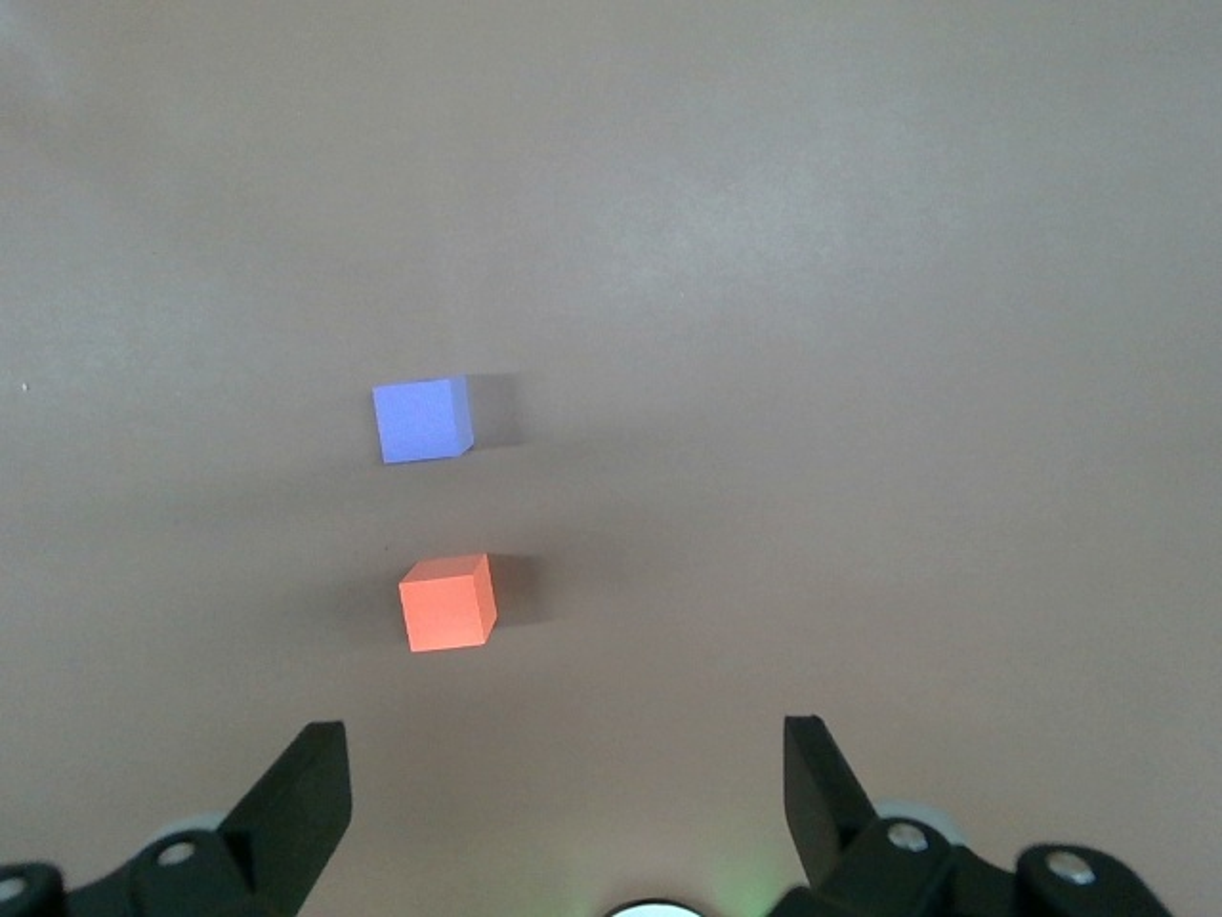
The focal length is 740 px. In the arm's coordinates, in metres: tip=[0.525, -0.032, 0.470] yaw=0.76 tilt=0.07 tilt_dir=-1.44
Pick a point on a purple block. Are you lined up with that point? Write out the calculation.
Purple block: at (421, 419)
Going straight down, the gripper lands at: (620, 436)
Offset right in the image ≈ -0.150 m
Offset up in the image ≈ 0.024 m
Image right, in the arm's axes = (cos(yaw), sin(yaw)) = (cos(0.76), sin(0.76)) = (0.725, 0.689)
Image up, in the arm's axes = (-sin(yaw), cos(yaw)) = (-0.689, 0.725)
Move = offset right × image right + offset up × image up = -0.150 × (0.725, 0.689) + 0.024 × (-0.689, 0.725) = (-0.125, -0.086) m
Goal = tip + move = (0.525, -0.032) + (-0.125, -0.086) = (0.400, -0.118) m
Length of the move = √((-0.125)² + (-0.086)²) = 0.152 m
Lined up (within 0.02 m)? 0.152 ≥ 0.02, so no
